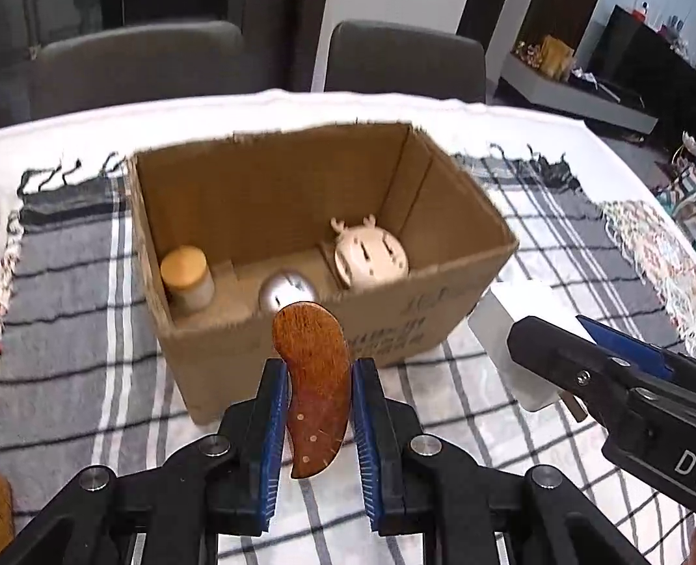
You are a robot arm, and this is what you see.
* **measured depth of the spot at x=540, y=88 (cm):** 222.9
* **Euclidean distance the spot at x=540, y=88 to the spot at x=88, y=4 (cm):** 258.2
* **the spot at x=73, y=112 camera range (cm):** 49.0
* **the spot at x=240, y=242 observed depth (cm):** 34.7
